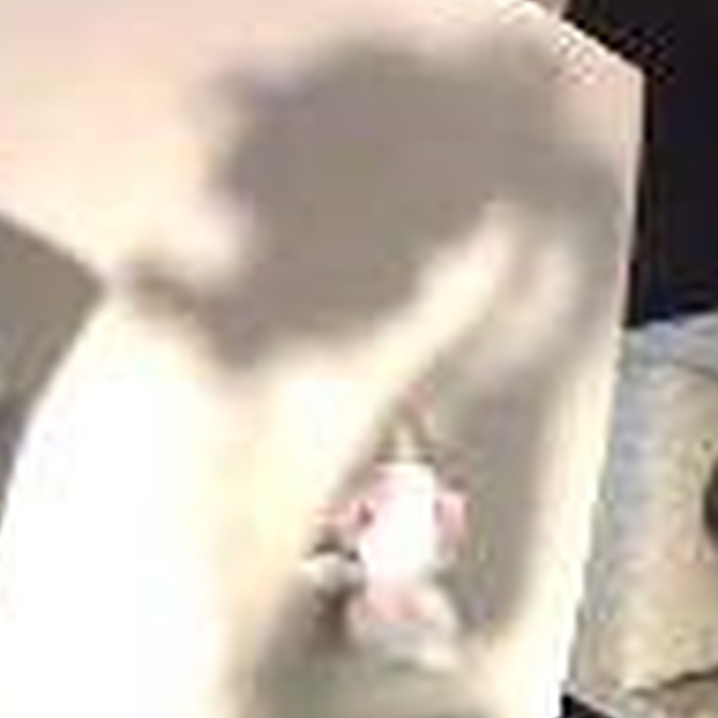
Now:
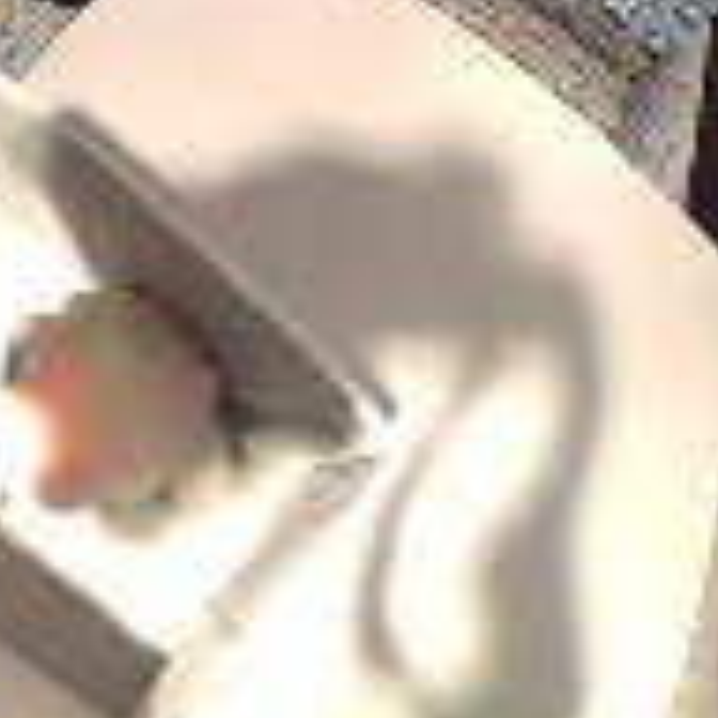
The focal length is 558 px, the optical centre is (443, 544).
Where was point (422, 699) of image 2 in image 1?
[209, 620]
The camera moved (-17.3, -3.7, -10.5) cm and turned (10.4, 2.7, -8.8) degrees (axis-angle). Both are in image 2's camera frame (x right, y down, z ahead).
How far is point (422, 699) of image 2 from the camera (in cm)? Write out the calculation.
Match in image 1: (209, 620)
Lens distortion: too large to triangulate
Estimated depth ~ 45.3 cm
